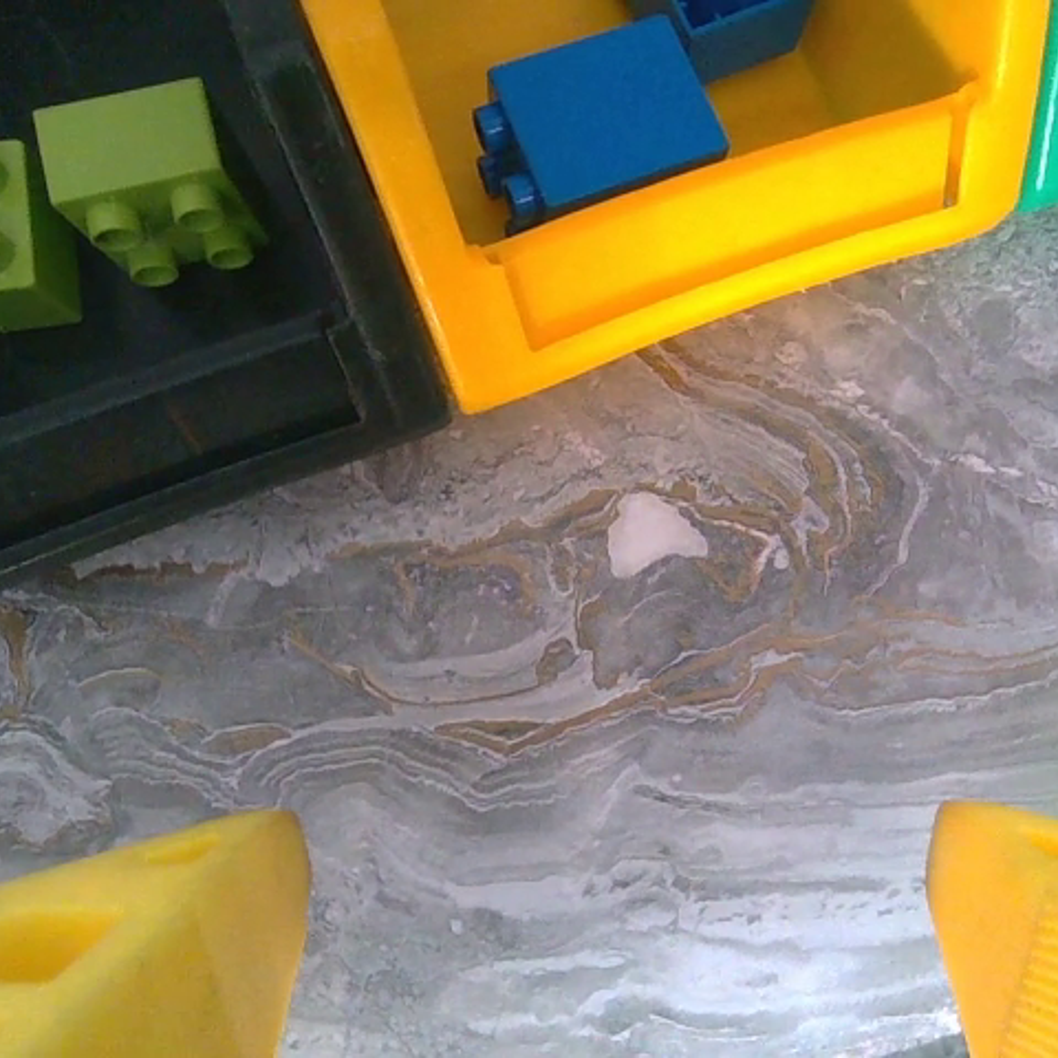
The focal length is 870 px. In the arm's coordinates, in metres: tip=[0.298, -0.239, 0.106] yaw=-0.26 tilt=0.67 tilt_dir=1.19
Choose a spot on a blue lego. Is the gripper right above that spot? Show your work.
Blue lego: at (602, 115)
Spot straight below the gripper: (574, 790)
Offset right in the picture ≈ 0.003 m
Offset up in the picture ≈ 0.127 m
Picture right, in the arm's axes = (cos(yaw), sin(yaw)) = (cos(-0.26), sin(-0.26)) = (0.966, -0.257)
Picture up, in the arm's axes = (-sin(yaw), cos(yaw)) = (0.257, 0.966)
Move = offset right × picture right + offset up × picture up = 0.003 × (0.966, -0.257) + 0.127 × (0.257, 0.966) = (0.036, 0.122) m
New position = tip + move = (0.298, -0.239) + (0.036, 0.122) = (0.334, -0.117) m
Length of the move = √(0.036² + 0.122²) = 0.127 m
Lined up (within 0.02 m)? 0.127 ≥ 0.02, so no
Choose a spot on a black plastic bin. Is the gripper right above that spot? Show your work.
Black plastic bin: at (40, 446)
Spot straight below the gripper: (574, 790)
Offset right in the picture ≈ -0.090 m
Offset up in the picture ≈ 0.058 m
Picture right, in the arm's axes = (cos(yaw), sin(yaw)) = (cos(-0.26), sin(-0.26)) = (0.966, -0.257)
Picture up, in the arm's axes = (-sin(yaw), cos(yaw)) = (0.257, 0.966)
Move = offset right × picture right + offset up × picture up = -0.090 × (0.966, -0.257) + 0.058 × (0.257, 0.966) = (-0.072, 0.079) m
New position = tip + move = (0.298, -0.239) + (-0.072, 0.079) = (0.226, -0.160) m
Length of the move = √((-0.072)² + 0.079²) = 0.107 m
Lined up (within 0.02 m)? 0.107 ≥ 0.02, so no
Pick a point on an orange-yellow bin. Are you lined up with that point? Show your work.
Orange-yellow bin: at (882, 137)
Spot straight below the gripper: (574, 790)
Offset right in the picture ≈ 0.054 m
Offset up in the picture ≈ 0.118 m
Picture right, in the arm's axes = (cos(yaw), sin(yaw)) = (cos(-0.26), sin(-0.26)) = (0.966, -0.257)
Picture up, in the arm's axes = (-sin(yaw), cos(yaw)) = (0.257, 0.966)
Move = offset right × picture right + offset up × picture up = 0.054 × (0.966, -0.257) + 0.118 × (0.257, 0.966) = (0.082, 0.100) m
New position = tip + move = (0.298, -0.239) + (0.082, 0.100) = (0.380, -0.139) m
Length of the move = √(0.082² + 0.100²) = 0.129 m
Lined up (within 0.02 m)? 0.129 ≥ 0.02, so no
